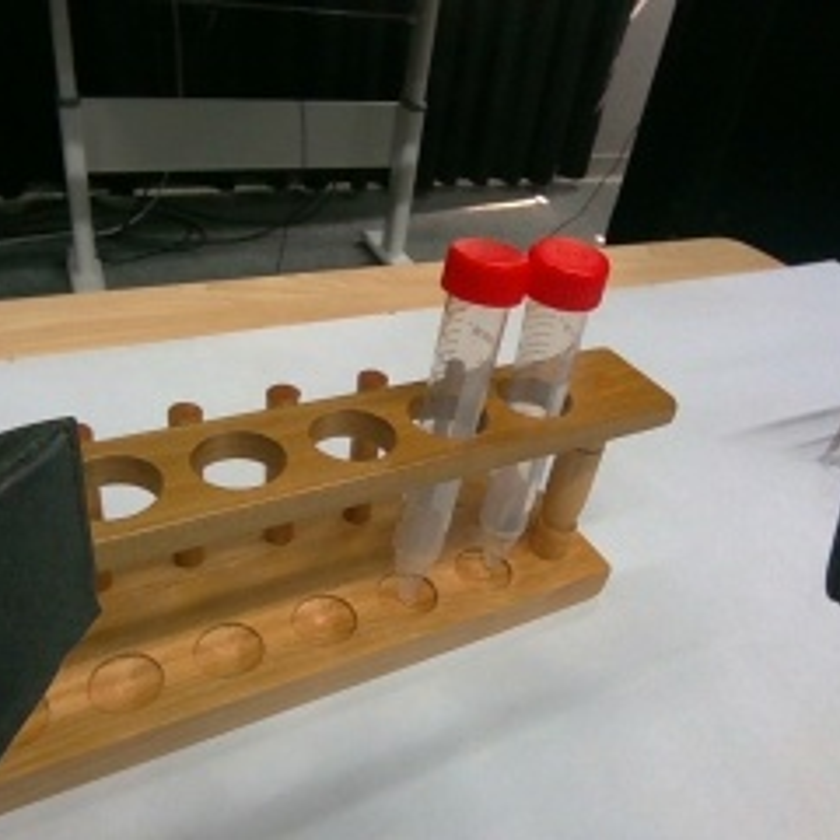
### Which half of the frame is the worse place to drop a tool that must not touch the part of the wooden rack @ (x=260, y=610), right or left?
Left.

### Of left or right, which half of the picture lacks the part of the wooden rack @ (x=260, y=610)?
Right.

